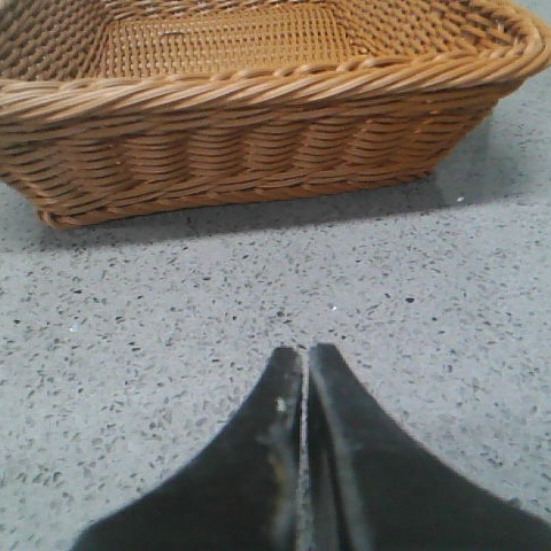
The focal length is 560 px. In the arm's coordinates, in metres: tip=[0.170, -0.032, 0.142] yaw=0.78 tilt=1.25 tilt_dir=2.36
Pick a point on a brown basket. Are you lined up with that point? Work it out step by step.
Brown basket: pixel (111, 109)
Going straight down, the gripper lands at: (297, 502)
Offset right in the image ≈ -0.057 m
Offset up in the image ≈ 0.093 m
Image right, in the arm's axes = (cos(yaw), sin(yaw)) = (cos(0.78), sin(0.78)) = (0.711, 0.703)
Image up, in the arm's axes = (-sin(yaw), cos(yaw)) = (-0.703, 0.711)
Move = offset right × image right + offset up × image up = -0.057 × (0.711, 0.703) + 0.093 × (-0.703, 0.711) = (-0.106, 0.026) m
New position = tip + move = (0.170, -0.032) + (-0.106, 0.026) = (0.064, -0.006) m
Distance to move = √((-0.106)² + 0.026²) = 0.109 m
Lined up (within 0.02 m)? 0.109 ≥ 0.02, so no
